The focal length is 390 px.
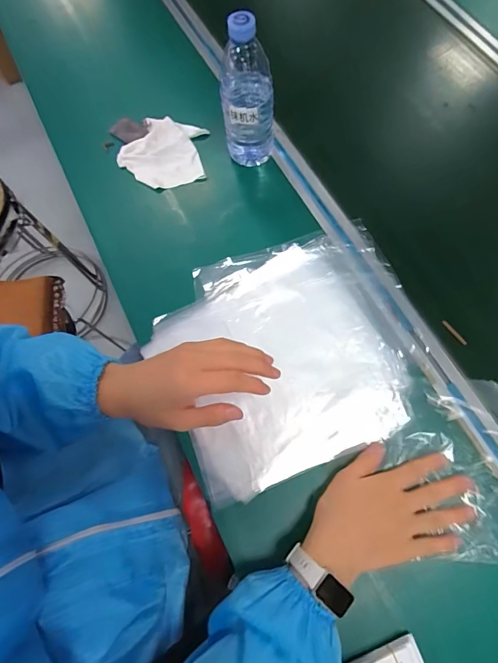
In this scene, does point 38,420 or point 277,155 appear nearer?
point 38,420

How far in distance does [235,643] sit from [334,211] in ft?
1.684

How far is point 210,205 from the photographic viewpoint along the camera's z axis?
0.590 m

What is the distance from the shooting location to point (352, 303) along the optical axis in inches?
19.93

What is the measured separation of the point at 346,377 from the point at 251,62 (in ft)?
1.367

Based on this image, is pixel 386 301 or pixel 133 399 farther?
pixel 386 301

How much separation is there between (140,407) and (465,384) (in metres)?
0.378

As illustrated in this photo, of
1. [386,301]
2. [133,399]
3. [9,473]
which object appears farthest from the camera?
[386,301]

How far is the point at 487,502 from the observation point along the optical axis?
1.398ft

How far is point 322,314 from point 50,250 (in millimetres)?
1200

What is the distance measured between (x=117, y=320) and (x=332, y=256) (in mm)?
1027

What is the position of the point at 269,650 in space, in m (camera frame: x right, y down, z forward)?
(0.018, 0.258, 0.325)

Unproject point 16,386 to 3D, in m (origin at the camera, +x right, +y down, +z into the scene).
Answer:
(-0.222, 0.052, 0.392)

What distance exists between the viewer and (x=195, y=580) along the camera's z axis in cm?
51.9

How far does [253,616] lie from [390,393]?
267 millimetres

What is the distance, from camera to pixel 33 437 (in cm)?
41.5

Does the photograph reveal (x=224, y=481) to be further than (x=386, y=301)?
No

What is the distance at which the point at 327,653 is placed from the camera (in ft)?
1.086

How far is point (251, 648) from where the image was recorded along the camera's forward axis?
328 millimetres

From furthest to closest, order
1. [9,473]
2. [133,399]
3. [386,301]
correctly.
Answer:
[386,301], [9,473], [133,399]

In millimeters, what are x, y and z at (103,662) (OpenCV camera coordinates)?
(-132, 303, 376)

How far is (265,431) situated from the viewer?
46.2 cm

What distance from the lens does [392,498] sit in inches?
16.11
